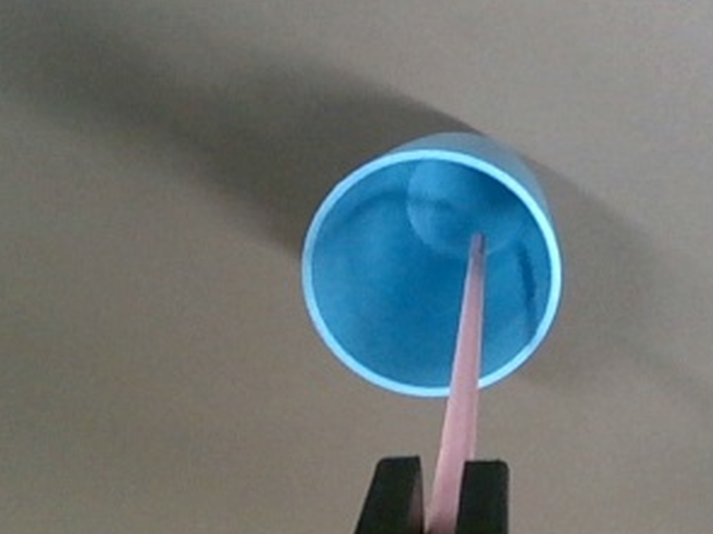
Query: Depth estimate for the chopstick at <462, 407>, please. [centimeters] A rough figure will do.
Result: It's 21 cm away.
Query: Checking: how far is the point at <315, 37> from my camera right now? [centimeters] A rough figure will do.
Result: The point at <315, 37> sits about 37 cm away.
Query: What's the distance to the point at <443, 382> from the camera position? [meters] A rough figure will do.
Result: Close to 0.30 m.
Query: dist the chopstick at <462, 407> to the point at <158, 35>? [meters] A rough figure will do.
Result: roughly 0.24 m
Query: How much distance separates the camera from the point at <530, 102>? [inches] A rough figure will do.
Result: The point at <530, 102> sits about 14 in away.
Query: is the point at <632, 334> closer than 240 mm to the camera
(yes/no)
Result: No.
